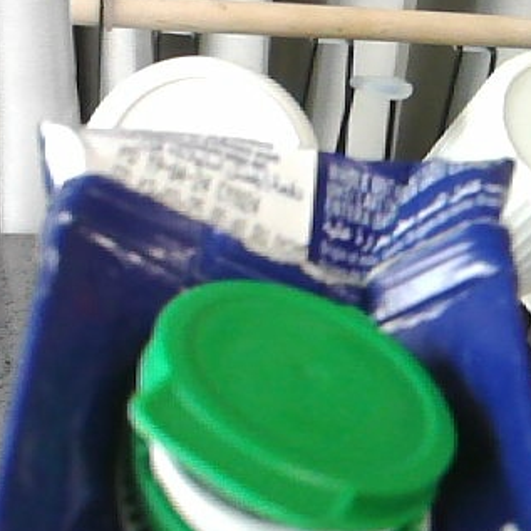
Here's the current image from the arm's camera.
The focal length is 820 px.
the green cap @ (x=277, y=392) span across = 3.1 cm
estimated depth of the green cap @ (x=277, y=392) = 7.9 cm
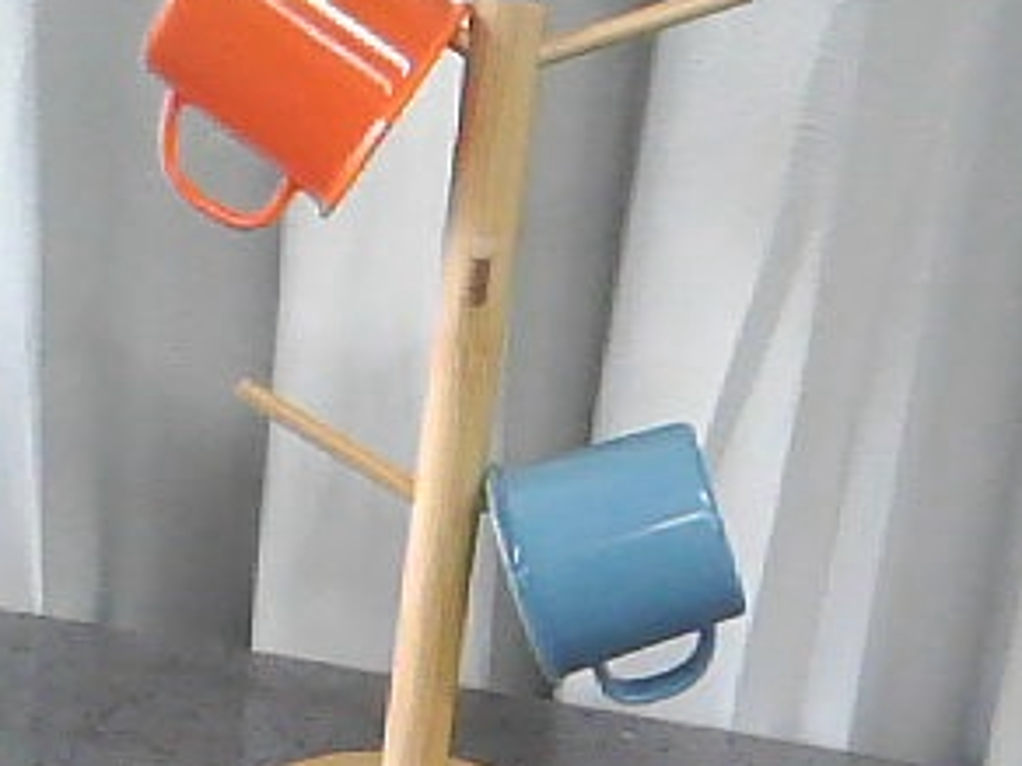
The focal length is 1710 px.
the cup @ (x=607, y=529) span across = 6.7 cm
estimated depth of the cup @ (x=607, y=529) = 51.8 cm
